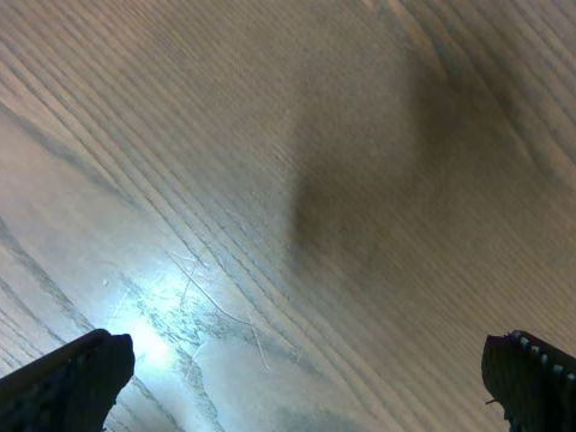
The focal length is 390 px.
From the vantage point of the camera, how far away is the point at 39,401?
0.233 ft

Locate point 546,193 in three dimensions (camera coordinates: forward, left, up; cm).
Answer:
(23.1, -16.1, 1.4)

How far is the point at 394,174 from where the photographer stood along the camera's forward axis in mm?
232

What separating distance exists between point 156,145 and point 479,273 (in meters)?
0.208

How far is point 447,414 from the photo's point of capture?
0.230 m

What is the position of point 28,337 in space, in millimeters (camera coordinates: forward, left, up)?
(231, 149, -70)

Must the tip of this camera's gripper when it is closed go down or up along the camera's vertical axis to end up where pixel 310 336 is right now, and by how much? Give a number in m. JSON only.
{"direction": "down", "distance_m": 0.038}

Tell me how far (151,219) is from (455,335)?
194mm

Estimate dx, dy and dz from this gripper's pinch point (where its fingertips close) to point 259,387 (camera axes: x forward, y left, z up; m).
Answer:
(0.136, 0.021, -0.067)

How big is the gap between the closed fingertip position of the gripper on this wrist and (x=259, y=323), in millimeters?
141

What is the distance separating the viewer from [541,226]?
23.1 cm

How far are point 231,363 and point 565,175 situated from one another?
0.235 meters

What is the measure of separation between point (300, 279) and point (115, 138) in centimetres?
13.5

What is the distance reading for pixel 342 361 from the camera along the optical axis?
0.231 meters

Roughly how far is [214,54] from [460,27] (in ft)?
0.495

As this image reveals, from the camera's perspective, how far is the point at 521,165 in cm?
23.2

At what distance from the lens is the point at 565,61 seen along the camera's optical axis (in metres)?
0.232

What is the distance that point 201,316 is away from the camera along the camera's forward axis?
0.758ft

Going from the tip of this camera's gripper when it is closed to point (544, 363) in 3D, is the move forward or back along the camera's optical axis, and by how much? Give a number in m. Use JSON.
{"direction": "back", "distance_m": 0.019}

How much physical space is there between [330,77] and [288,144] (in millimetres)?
48

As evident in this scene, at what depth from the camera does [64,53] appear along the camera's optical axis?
0.233 meters

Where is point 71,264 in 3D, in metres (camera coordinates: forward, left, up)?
(0.231, 0.125, -0.028)
